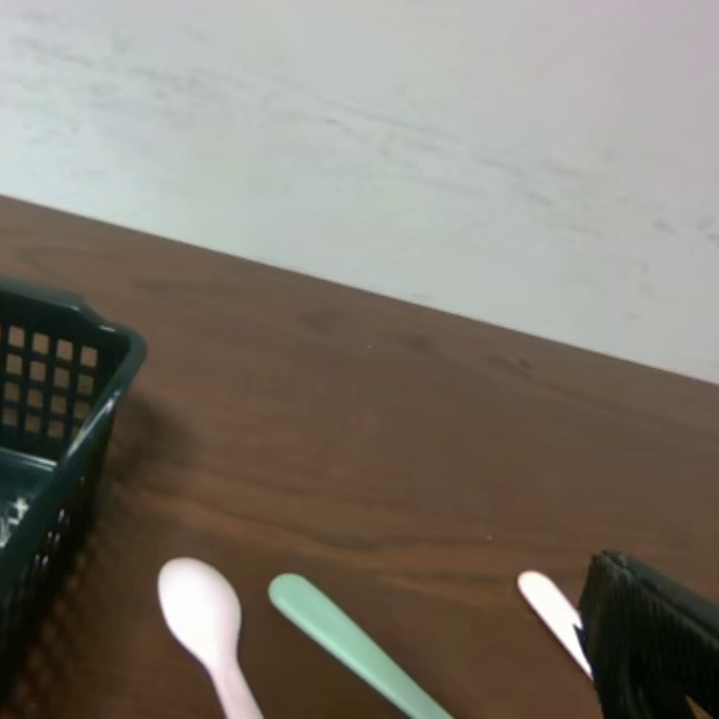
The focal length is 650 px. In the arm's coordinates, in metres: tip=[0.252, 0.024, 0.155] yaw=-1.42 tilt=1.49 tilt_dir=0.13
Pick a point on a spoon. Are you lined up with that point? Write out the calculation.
Spoon: at (202, 618)
Spot straight below the gripper: below the picture
Gap right in the picture ≈ -0.004 m
Gap up in the picture ≈ 0.123 m
Picture right, in the arm's axes = (cos(yaw), sin(yaw)) = (cos(-1.42), sin(-1.42)) = (0.150, -0.989)
Picture up, in the arm's axes = (-sin(yaw), cos(yaw)) = (0.989, 0.150)
Move = gap right * picture right + gap up * picture up = -0.004 * (0.150, -0.989) + 0.123 * (0.989, 0.150) = (0.121, 0.022) m
Target = tip + move = (0.252, 0.024) + (0.121, 0.022) = (0.373, 0.046) m
Distance to move = sqrt(0.121^2 + 0.022^2) = 0.123 m
Lined up (within 0.02 m)? 0.123 >= 0.02, so no
